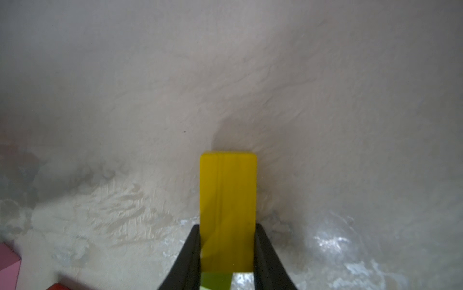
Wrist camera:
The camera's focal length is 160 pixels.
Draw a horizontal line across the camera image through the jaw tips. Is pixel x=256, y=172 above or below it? above
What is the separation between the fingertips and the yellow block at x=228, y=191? approximately 29 millimetres
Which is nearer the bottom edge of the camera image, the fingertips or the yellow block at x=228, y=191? the fingertips
